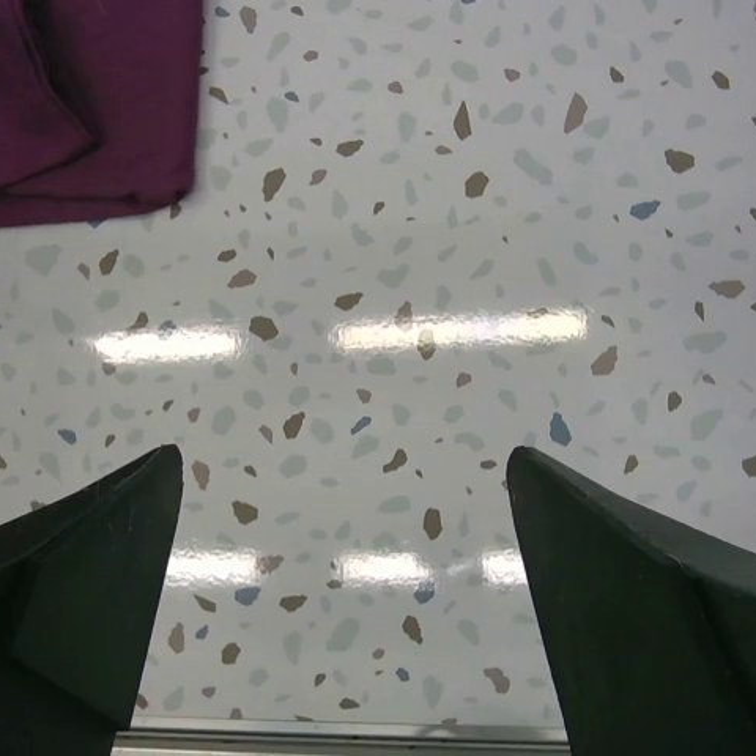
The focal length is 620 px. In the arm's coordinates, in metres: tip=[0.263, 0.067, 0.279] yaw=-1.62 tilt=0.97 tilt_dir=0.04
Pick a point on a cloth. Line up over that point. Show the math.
Cloth: at (30, 111)
Where the gripper would land: (403, 450)
Gap right in the image: about -0.258 m
Gap up in the image: about 0.239 m
Image right, in the arm's axes = (cos(yaw), sin(yaw)) = (cos(-1.62), sin(-1.62)) = (-0.049, -0.999)
Image up, in the arm's axes = (-sin(yaw), cos(yaw)) = (0.999, -0.049)
Move = gap right * image right + gap up * image up = -0.258 * (-0.049, -0.999) + 0.239 * (0.999, -0.049) = (0.251, 0.246) m
New position = tip + move = (0.263, 0.067) + (0.251, 0.246) = (0.514, 0.313) m
Distance to move = sqrt(0.251^2 + 0.246^2) = 0.351 m
Lined up before the move (within 0.02 m)? 0.351 >= 0.02, so no
